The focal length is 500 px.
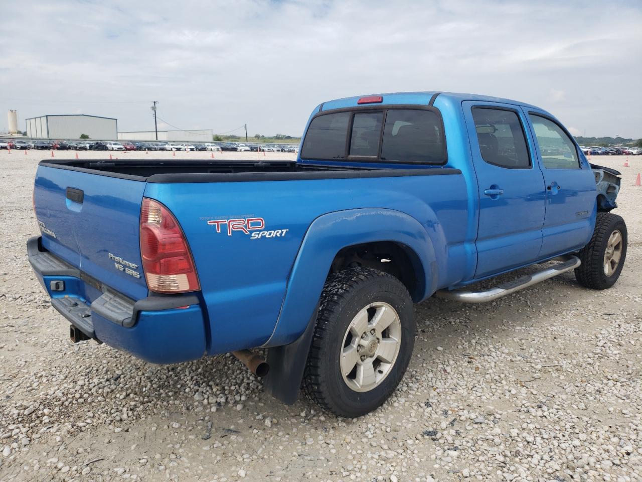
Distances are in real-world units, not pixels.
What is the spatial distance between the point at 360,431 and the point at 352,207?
4.25ft

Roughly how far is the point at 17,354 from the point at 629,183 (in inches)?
822

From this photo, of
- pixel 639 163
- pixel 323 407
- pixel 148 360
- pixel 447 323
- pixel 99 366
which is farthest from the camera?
pixel 639 163

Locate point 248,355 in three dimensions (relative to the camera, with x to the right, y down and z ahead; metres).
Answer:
(-0.40, 0.63, 2.76)

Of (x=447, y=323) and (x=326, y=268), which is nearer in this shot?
(x=326, y=268)

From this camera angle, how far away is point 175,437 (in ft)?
9.17

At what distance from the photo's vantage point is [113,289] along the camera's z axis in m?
2.52

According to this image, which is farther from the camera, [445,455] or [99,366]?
[99,366]

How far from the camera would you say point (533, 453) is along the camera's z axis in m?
2.67

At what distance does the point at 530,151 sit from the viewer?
13.8 feet

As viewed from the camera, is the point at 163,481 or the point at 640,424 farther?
the point at 640,424

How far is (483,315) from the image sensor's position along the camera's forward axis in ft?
15.4

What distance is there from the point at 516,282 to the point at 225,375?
2418mm

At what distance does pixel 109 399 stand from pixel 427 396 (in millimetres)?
2034

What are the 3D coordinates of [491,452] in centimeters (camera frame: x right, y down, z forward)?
(91, 114, 268)

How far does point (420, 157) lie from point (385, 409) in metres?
1.84

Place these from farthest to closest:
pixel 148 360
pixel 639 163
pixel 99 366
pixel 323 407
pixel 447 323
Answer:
1. pixel 639 163
2. pixel 447 323
3. pixel 99 366
4. pixel 323 407
5. pixel 148 360

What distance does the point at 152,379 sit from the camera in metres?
3.40

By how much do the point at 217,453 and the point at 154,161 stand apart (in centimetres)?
259

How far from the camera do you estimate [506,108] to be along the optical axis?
4109 mm

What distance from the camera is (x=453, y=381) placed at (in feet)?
11.3

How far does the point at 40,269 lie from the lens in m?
3.01

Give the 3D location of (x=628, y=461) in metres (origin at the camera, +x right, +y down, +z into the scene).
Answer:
(1.61, 1.15, 2.61)
